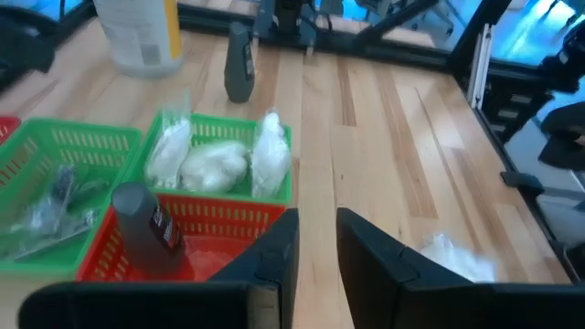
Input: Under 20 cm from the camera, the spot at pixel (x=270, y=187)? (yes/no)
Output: no
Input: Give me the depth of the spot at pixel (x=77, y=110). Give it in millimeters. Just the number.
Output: 391
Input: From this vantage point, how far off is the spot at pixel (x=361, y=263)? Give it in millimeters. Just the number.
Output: 77
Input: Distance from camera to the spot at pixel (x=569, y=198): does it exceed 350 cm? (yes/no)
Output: no
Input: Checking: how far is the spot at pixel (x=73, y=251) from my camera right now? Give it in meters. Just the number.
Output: 0.271
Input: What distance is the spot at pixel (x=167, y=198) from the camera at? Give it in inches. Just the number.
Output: 10.5
